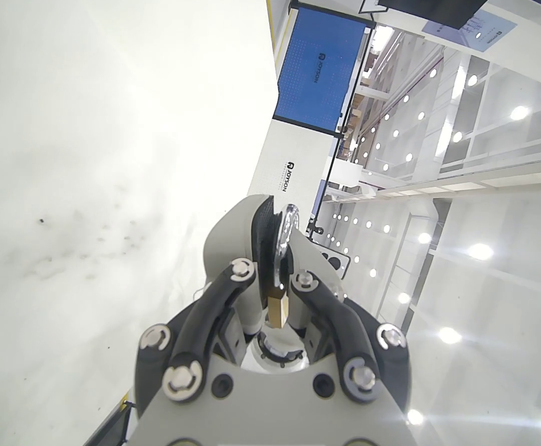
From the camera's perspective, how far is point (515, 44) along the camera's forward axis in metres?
2.214

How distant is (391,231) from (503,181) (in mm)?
2563

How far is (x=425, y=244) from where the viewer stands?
486.9 cm

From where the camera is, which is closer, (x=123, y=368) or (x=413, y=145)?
(x=123, y=368)

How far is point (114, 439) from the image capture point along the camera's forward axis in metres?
1.797

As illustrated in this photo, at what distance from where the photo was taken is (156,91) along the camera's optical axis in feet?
0.590

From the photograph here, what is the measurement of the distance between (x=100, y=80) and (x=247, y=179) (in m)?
0.498

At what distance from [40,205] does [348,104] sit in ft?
10.694

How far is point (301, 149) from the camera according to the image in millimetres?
2942

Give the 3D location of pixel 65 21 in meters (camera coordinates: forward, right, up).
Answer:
(0.102, -0.095, 0.093)

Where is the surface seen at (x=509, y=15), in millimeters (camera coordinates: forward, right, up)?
(1917, 2305, 2011)

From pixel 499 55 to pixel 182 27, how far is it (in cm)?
403.9

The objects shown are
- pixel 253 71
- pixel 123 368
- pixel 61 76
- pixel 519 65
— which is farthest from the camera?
pixel 519 65

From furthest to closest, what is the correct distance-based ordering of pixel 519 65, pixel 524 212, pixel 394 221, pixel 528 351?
pixel 394 221 → pixel 524 212 → pixel 528 351 → pixel 519 65

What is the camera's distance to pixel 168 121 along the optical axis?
0.685 ft

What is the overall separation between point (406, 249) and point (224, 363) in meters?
6.106

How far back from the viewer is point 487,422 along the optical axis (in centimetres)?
323.8

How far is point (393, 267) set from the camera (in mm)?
5548

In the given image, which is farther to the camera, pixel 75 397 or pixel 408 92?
pixel 408 92

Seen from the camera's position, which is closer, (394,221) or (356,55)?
(356,55)

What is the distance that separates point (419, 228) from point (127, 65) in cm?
596.2

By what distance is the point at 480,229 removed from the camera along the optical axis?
12.733 feet

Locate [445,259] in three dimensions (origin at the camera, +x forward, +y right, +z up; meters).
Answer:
(4.378, 3.350, -0.709)
